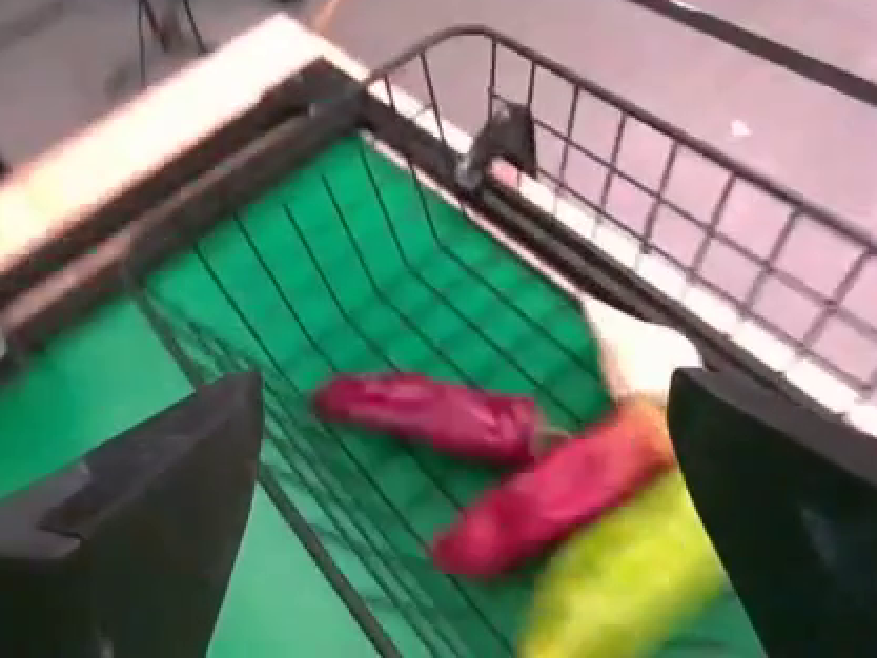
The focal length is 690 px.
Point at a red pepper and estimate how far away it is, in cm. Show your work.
Pixel: (480, 425)
Edges: (320, 390), (540, 436)
Size in pixels = √((540 - 320)² + (436 - 390)²) = 225 px
True size ≈ 12.2 cm
Distance from the camera = focal length · true size / size in pixels = 690 · 12.2 / 225 = 37.4 cm
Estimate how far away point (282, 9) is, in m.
2.301
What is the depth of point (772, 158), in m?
1.465
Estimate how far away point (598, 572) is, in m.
0.271
